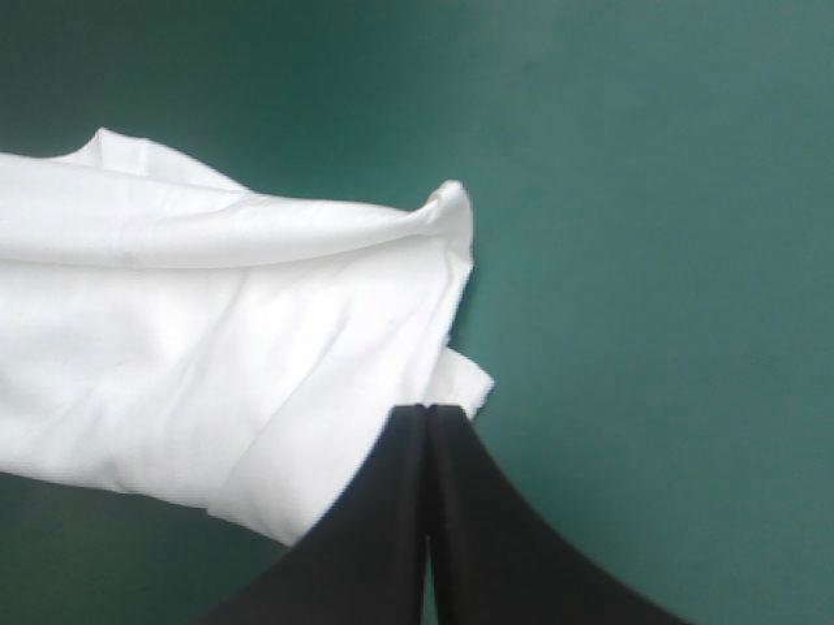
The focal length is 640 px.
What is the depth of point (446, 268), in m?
0.316
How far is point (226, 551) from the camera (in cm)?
29.0
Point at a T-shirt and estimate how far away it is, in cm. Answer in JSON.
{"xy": [215, 339], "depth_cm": 31.9}
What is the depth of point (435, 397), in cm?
29.5
